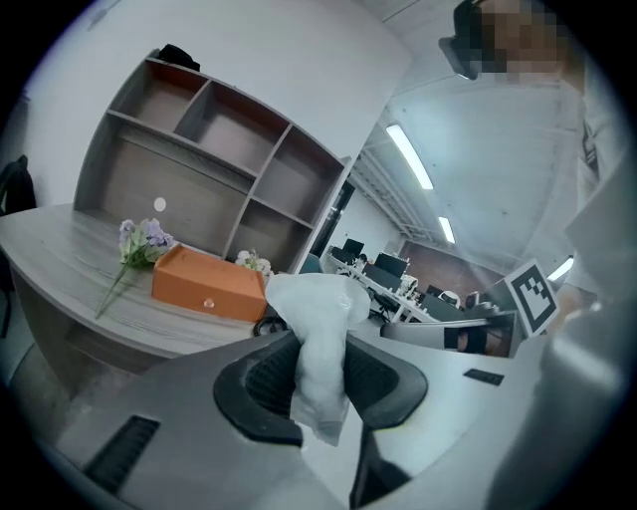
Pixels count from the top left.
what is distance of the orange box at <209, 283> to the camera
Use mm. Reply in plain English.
Close to 260 mm.
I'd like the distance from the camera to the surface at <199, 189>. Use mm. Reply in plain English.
Its depth is about 432 mm.
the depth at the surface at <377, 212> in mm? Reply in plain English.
About 4177 mm from the camera.
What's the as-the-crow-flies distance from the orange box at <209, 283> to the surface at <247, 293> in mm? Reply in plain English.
roughly 82 mm
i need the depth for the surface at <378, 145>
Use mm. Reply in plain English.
Around 2019 mm.
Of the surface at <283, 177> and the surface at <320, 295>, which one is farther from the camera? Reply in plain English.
That would be the surface at <283, 177>.
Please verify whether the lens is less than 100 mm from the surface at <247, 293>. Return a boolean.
False
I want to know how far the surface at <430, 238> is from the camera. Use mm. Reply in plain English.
It's 4082 mm away.
